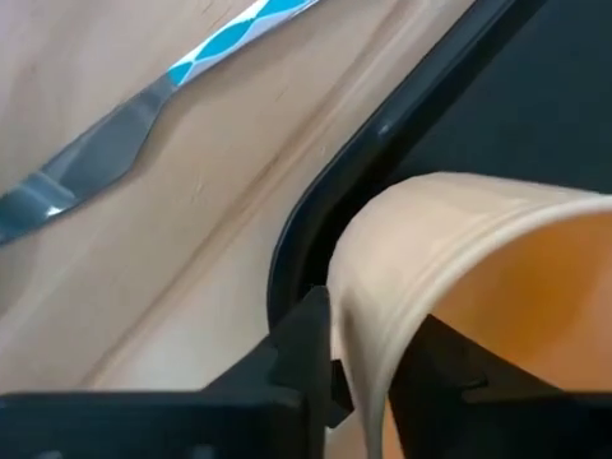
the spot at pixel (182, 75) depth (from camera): 14.8 cm
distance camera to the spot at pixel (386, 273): 9.1 cm
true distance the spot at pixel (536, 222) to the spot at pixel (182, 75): 12.6 cm
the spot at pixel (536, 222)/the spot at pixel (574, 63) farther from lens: the spot at pixel (574, 63)
